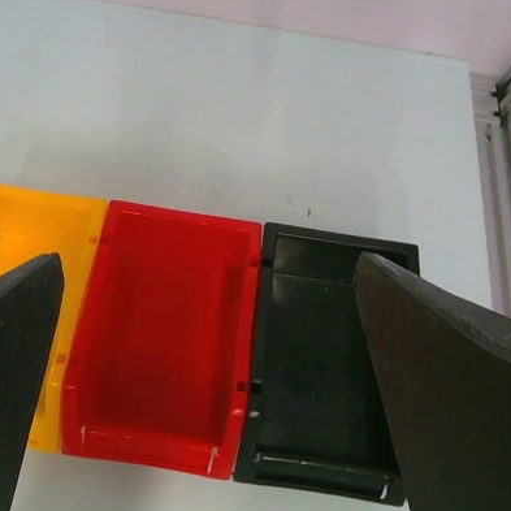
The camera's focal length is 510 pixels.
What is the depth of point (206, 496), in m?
0.370
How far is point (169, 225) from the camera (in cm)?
39.8
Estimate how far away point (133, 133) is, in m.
0.519
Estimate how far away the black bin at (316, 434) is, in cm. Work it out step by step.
Real size: about 18.2 cm
Edge pixels: (318, 491), (350, 236)
Size in the image = sqrt((350 - 318)^2 + (491 - 236)^2) = 257 px
Depth = focal length * real size / size in the image = 510 * 18.2 / 257 = 36.1 cm
